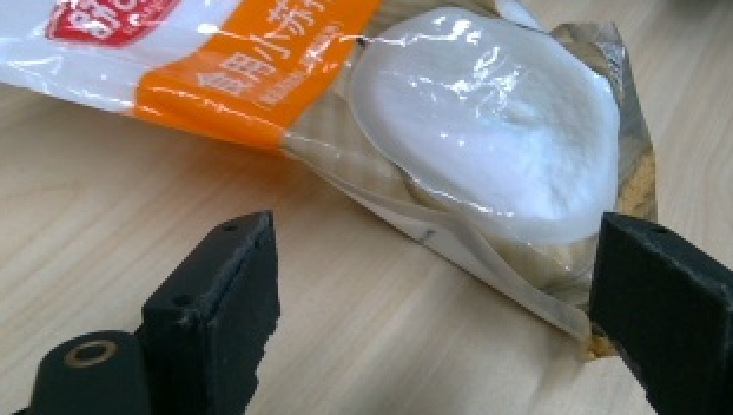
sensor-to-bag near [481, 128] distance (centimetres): 14
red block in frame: 0.
